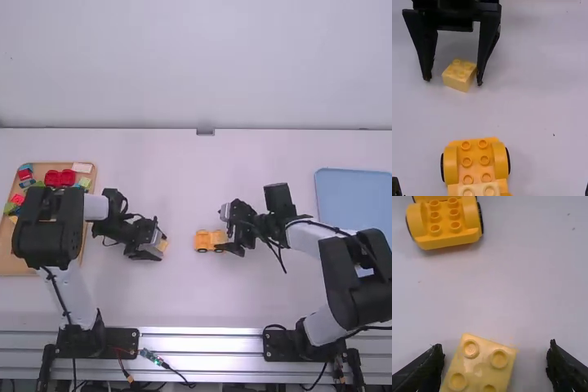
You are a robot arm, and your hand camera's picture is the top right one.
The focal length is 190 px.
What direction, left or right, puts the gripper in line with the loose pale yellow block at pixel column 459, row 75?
Left

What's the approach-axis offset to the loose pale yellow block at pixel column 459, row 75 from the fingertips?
16.0 centimetres

